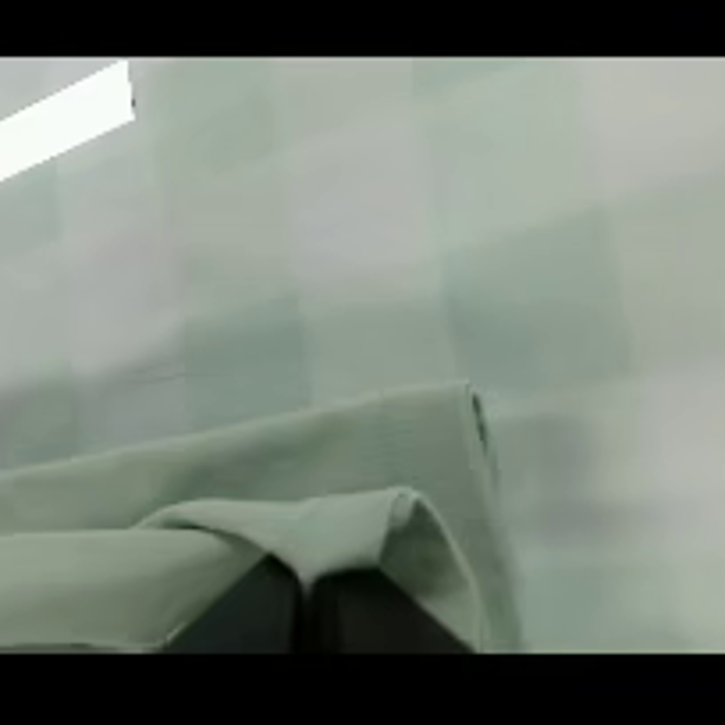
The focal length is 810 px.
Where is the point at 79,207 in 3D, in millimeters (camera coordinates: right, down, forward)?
(-94, -51, 267)

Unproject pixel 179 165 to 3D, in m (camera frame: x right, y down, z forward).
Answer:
(-0.057, -0.061, 0.252)

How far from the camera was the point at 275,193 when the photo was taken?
23.7cm

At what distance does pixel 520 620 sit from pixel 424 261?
0.094 metres

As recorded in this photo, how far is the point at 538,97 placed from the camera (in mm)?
209

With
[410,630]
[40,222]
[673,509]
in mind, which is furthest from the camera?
[40,222]

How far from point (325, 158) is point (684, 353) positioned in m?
0.108

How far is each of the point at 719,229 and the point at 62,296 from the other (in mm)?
195

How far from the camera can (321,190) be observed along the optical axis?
0.231 meters

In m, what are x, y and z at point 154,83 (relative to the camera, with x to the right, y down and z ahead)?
(-0.066, -0.088, 0.258)

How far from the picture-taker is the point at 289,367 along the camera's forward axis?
23.0cm

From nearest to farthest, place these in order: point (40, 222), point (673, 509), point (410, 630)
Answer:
point (410, 630)
point (673, 509)
point (40, 222)

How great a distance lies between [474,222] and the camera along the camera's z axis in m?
0.213

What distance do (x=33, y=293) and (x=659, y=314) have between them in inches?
7.73

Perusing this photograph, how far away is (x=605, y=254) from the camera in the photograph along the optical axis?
19.9 centimetres

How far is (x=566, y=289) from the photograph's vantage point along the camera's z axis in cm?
20.1

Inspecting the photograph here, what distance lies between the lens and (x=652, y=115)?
7.80 inches

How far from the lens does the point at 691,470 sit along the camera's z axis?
0.615 feet

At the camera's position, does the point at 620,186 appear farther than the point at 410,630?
Yes

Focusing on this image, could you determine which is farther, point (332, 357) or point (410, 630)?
point (332, 357)

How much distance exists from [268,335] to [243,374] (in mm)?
14

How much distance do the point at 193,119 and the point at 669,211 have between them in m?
0.140

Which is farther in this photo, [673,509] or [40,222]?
[40,222]
